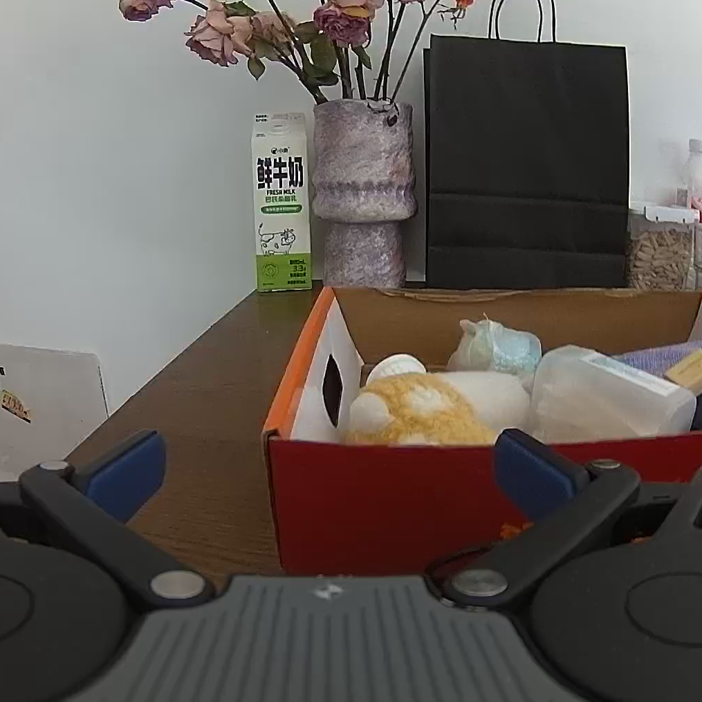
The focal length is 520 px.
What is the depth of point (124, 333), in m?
0.878
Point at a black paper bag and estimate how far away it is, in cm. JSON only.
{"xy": [525, 162], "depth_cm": 58.8}
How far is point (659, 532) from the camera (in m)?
0.065
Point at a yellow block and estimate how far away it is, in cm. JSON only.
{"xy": [695, 368], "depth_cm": 23.8}
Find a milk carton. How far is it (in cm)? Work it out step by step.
Pixel: (279, 202)
Edges: (254, 203), (310, 201)
Size in pixels = √((310 - 254)² + (203 - 201)²) = 56 px
Actual size ≈ 7.3 cm
Depth = focal length × actual size / size in pixels = 520 × 7.3 / 56 = 67.8 cm
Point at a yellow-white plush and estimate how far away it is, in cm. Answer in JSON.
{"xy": [425, 403], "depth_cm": 24.0}
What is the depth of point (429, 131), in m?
0.599
